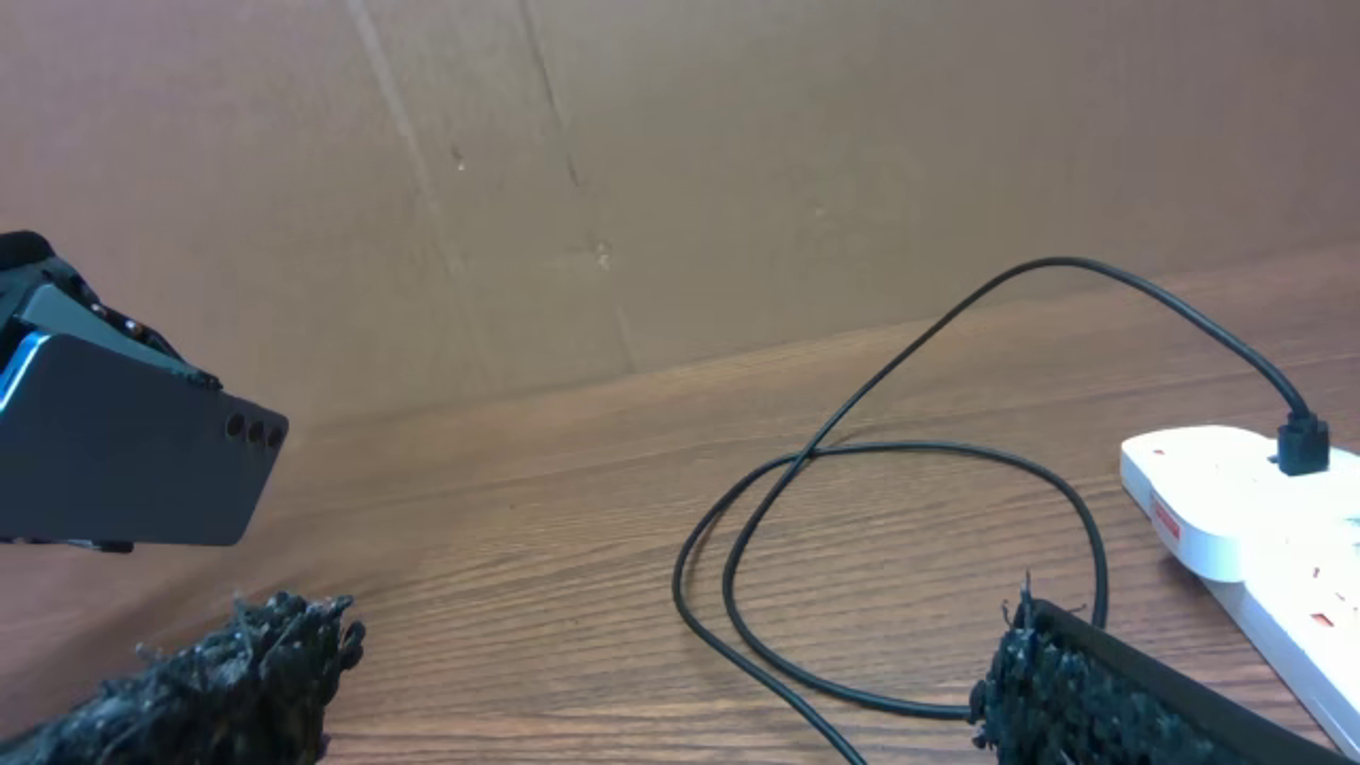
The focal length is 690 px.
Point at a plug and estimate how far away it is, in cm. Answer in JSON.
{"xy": [1305, 436], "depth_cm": 25.5}
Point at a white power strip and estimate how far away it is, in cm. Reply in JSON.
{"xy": [1259, 528], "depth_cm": 25.6}
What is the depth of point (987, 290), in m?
0.57
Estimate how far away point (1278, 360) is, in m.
0.42
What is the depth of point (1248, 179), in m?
0.53
